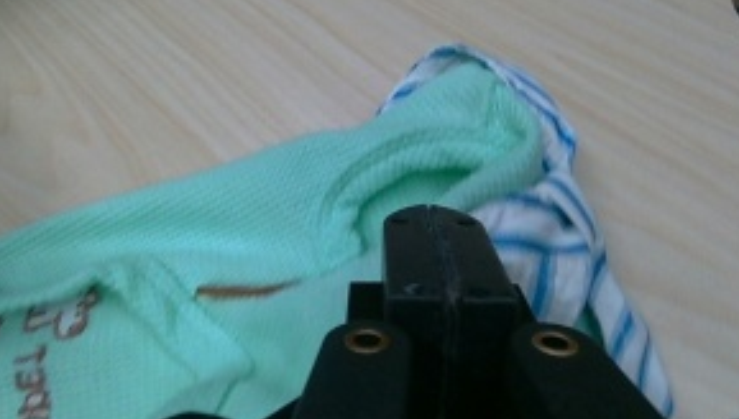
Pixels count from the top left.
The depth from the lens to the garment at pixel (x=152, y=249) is 19 centimetres.
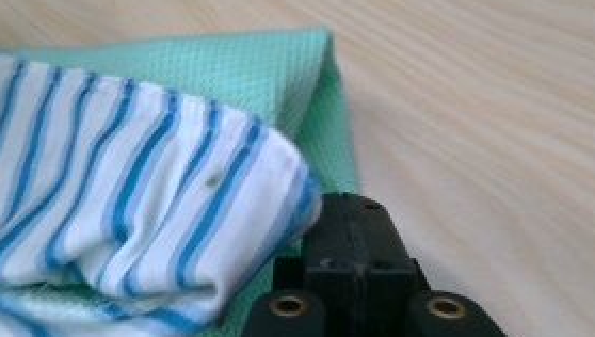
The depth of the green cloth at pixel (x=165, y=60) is 13 centimetres.
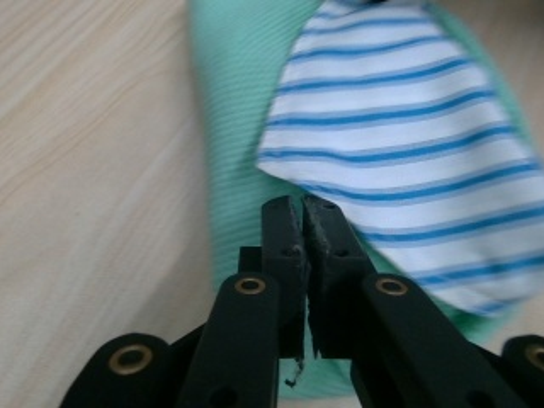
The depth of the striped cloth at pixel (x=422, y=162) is 13 centimetres.
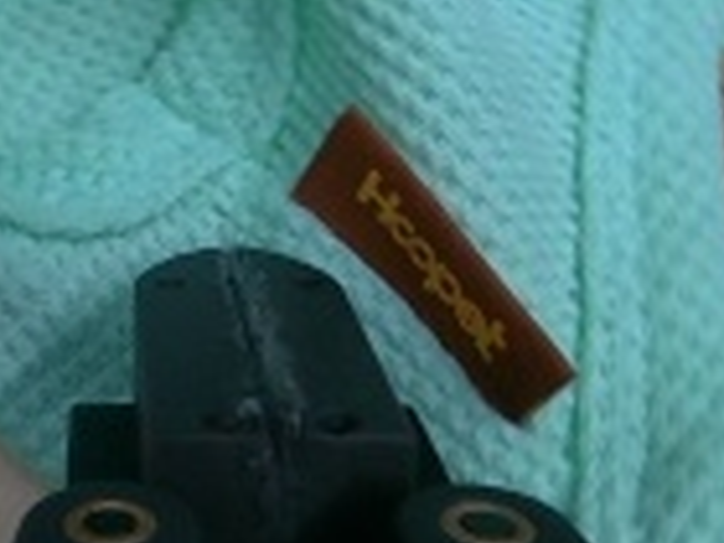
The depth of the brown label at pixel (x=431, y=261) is 10 centimetres.
